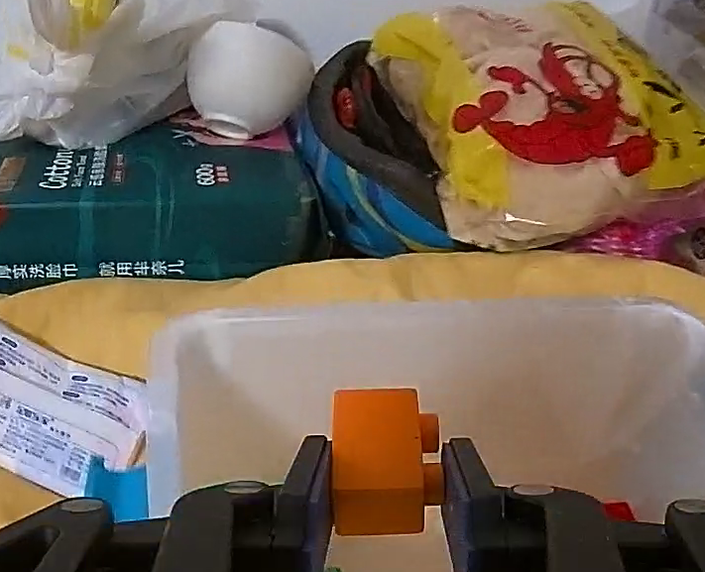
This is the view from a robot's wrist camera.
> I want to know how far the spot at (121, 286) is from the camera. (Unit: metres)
About 0.464 m.
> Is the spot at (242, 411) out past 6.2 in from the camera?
Yes.
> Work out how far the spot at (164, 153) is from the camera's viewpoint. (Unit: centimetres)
About 52.0 cm.
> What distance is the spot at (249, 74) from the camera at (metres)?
About 0.513 m.
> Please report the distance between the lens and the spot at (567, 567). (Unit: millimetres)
About 80 mm.
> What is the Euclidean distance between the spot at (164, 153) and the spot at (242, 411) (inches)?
About 10.3 in.
